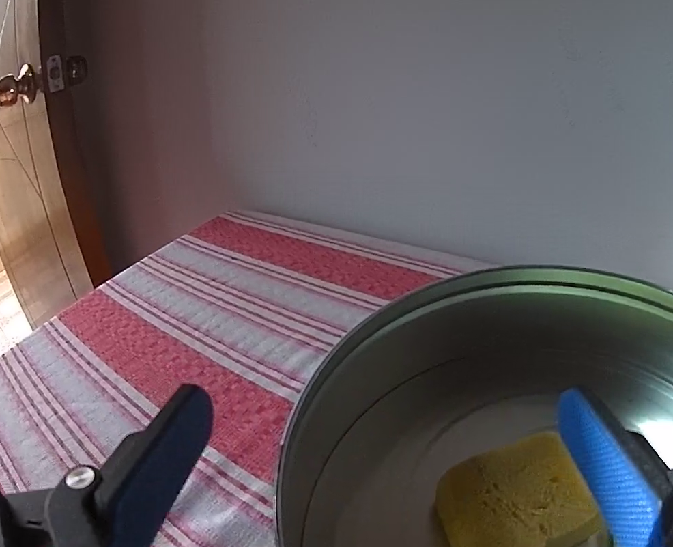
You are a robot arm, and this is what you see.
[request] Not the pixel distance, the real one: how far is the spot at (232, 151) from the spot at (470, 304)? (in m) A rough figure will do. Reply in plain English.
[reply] They're about 0.36 meters apart.
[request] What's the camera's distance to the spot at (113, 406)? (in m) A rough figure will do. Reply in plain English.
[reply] 0.23 meters or so.
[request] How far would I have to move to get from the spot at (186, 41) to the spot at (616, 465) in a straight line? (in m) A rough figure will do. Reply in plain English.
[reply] Estimated: 0.55 meters.
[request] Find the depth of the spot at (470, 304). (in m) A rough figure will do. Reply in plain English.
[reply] It's roughly 0.22 meters from the lens.
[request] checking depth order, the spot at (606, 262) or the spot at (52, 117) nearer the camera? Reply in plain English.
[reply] The nearer one is the spot at (606, 262).
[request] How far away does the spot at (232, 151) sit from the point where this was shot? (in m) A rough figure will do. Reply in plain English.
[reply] It's roughly 0.48 meters from the lens.
